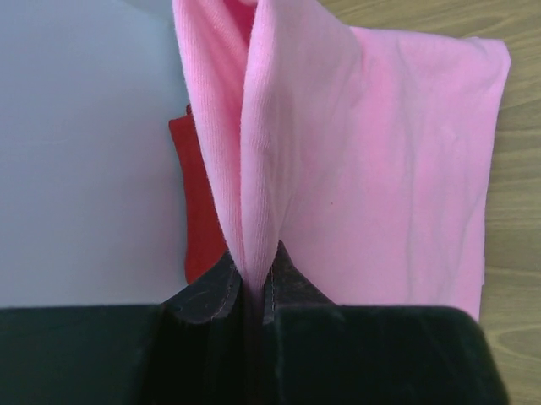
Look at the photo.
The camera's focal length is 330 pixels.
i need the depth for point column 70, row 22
29.0 cm
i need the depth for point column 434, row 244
24.2 cm
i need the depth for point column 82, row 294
28.6 cm
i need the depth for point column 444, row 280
24.7 cm
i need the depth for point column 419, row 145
23.4 cm
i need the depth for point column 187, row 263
38.7 cm
